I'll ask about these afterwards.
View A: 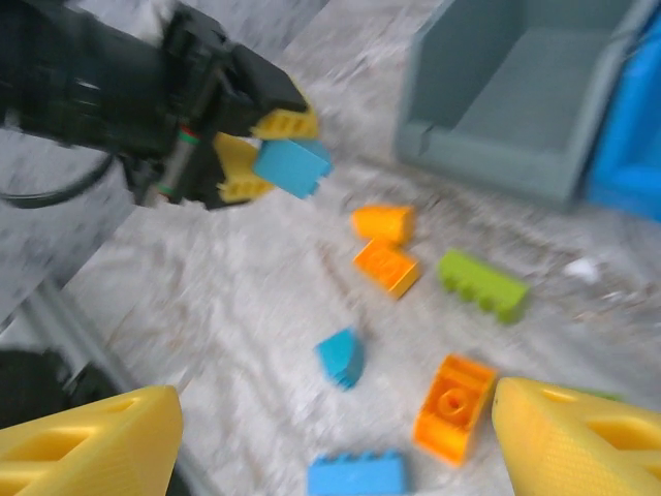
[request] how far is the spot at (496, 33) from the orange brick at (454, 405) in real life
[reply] ~13.9 inches
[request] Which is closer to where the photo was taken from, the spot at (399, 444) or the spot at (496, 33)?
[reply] The spot at (399, 444)
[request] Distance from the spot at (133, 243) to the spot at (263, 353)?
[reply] ~11.0 inches
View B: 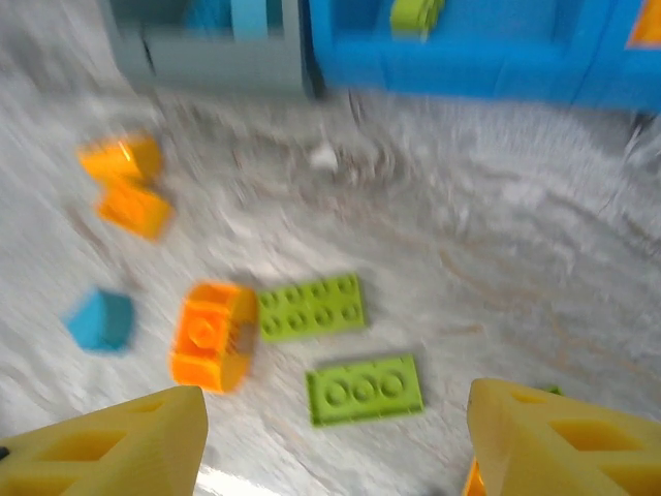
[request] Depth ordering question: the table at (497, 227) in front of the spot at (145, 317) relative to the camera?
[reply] Yes
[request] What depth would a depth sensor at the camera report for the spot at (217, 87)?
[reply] ~11.1 inches
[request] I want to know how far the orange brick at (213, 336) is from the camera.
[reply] ~8.9 inches
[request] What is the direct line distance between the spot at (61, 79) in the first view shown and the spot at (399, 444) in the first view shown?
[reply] ~11.1 inches
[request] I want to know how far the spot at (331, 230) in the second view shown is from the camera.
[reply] ~10.7 inches
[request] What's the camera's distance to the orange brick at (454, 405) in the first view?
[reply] ~9.7 inches
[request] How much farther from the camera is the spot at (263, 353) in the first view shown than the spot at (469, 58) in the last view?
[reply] 5.5 inches
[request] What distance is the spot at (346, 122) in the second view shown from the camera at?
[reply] ~11.5 inches
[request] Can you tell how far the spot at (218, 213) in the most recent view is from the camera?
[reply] ~11.7 inches
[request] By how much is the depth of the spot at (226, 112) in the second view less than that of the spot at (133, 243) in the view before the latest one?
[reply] 8.0 inches
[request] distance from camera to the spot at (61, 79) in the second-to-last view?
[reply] ~6.2 inches
